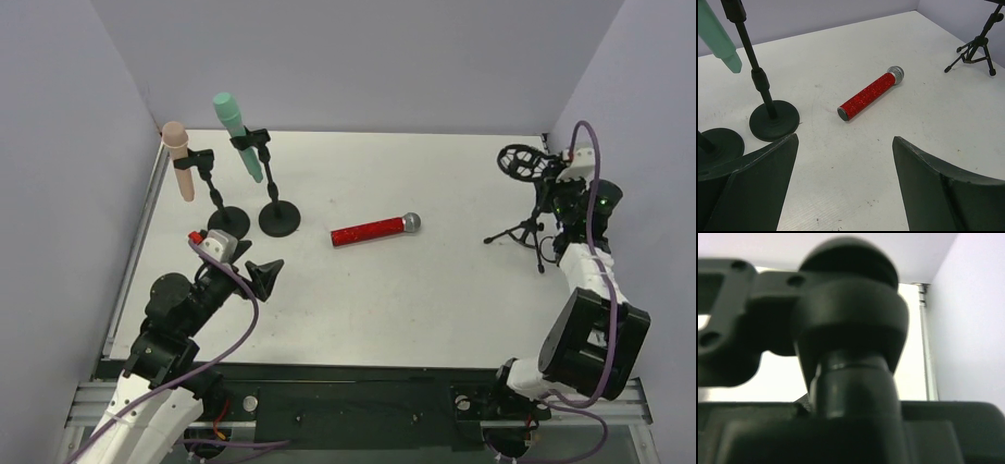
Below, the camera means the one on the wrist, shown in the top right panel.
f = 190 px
Prompt: dist the glittery red microphone located at (871, 93) to the black tripod stand located at (976, 48) (metres)?
Response: 0.394

Prompt: Could you work out the distance between the mint green microphone located at (717, 36) and the spot at (733, 182) (metres)?
Response: 0.264

Prompt: distance camera the glittery red microphone located at (871, 93)
Answer in metres.
Response: 0.474

Prompt: From the spot at (713, 120), how far is the spot at (881, 154) (metres)?
Response: 0.388

